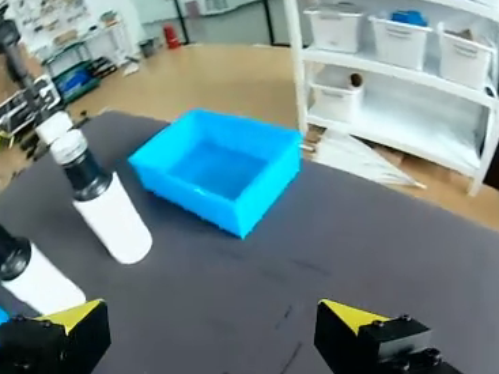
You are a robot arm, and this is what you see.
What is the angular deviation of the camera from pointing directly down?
47°
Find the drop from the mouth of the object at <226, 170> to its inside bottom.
6.9 centimetres
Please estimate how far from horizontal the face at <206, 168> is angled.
2°
